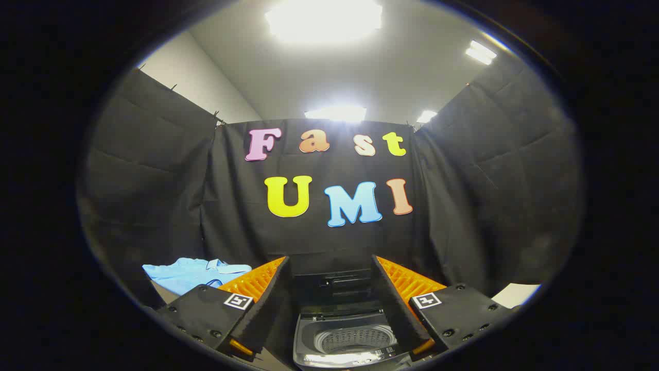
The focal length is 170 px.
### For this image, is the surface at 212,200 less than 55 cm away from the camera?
no

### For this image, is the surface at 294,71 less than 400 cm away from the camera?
yes

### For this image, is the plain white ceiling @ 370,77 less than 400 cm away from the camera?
yes

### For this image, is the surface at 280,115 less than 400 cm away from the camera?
yes

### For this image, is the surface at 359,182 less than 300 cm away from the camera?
yes

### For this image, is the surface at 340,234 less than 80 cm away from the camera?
no

